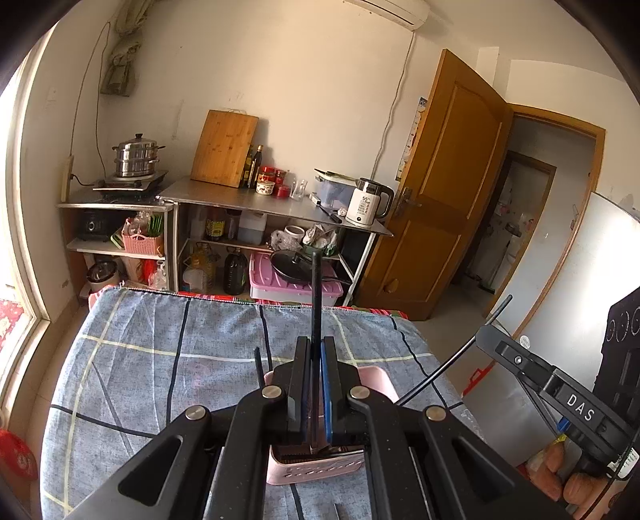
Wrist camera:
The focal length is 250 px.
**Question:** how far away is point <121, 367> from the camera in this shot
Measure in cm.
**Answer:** 28.7 centimetres

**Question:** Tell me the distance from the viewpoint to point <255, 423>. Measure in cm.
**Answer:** 6.3 centimetres

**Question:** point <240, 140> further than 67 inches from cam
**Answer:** no

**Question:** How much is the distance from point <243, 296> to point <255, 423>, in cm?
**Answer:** 159.7 centimetres

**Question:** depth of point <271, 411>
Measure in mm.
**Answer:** 73 millimetres

